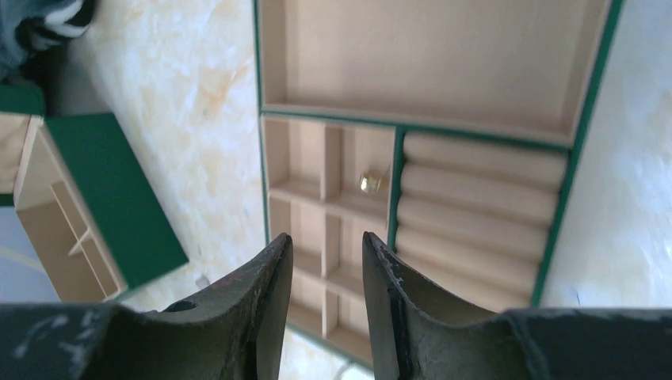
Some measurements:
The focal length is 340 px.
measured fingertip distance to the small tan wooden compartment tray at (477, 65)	99 millimeters
